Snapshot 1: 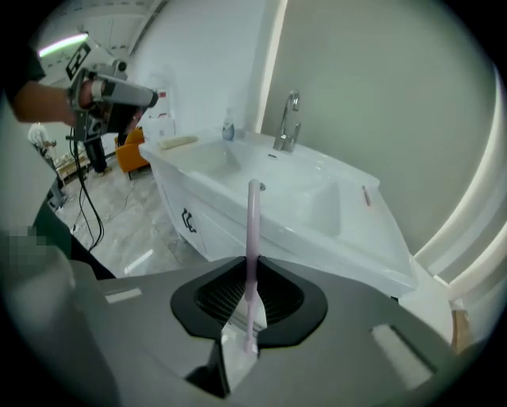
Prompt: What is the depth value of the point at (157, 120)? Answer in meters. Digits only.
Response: 0.938

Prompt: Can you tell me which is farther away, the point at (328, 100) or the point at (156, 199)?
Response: point at (156, 199)

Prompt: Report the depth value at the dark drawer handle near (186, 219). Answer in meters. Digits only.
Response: 0.491

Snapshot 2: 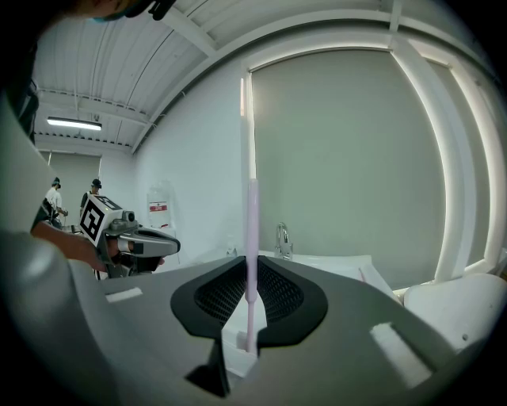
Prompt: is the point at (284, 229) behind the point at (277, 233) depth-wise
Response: no

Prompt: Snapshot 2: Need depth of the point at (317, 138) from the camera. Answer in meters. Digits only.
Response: 0.684

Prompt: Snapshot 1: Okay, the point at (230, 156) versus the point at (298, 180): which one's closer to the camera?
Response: point at (298, 180)

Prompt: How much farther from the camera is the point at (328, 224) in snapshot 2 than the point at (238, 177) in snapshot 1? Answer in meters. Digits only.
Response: 0.121

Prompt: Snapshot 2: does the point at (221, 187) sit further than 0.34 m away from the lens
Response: yes

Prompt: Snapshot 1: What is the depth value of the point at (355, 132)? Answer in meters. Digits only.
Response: 0.454

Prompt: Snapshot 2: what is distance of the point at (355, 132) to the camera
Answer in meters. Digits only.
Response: 0.565

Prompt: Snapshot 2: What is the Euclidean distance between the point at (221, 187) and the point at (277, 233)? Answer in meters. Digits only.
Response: 0.511

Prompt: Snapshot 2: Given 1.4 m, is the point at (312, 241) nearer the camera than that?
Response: yes

